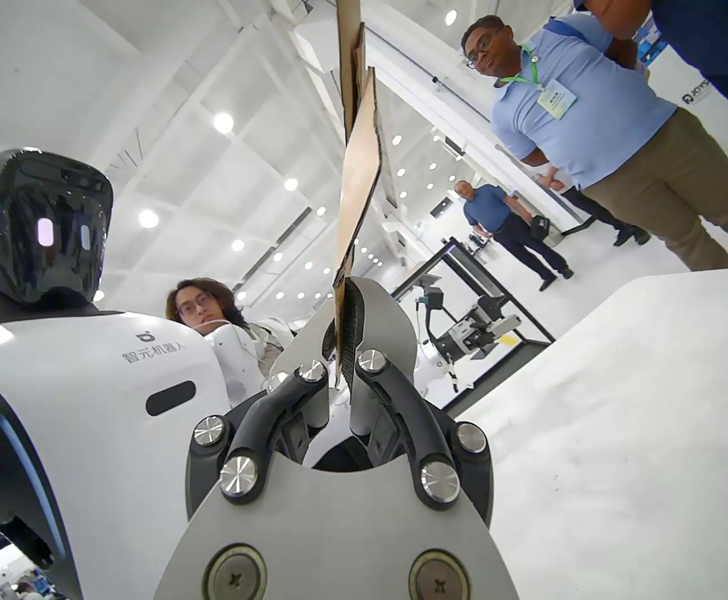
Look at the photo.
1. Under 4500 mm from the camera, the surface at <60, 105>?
Yep
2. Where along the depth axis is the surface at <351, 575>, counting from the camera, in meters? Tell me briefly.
The distance between the lens and the surface at <351, 575> is 0.043 m.
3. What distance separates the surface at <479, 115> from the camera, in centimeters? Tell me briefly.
From where the picture was taken, the surface at <479, 115> is about 284.8 cm away.
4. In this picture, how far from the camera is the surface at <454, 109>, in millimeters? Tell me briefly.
Relative to the camera, the surface at <454, 109> sits at a depth of 2828 mm.
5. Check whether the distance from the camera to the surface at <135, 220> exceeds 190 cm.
Yep
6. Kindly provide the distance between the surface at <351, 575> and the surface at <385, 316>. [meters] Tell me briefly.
The distance separating the surface at <351, 575> and the surface at <385, 316> is roughly 0.076 m.
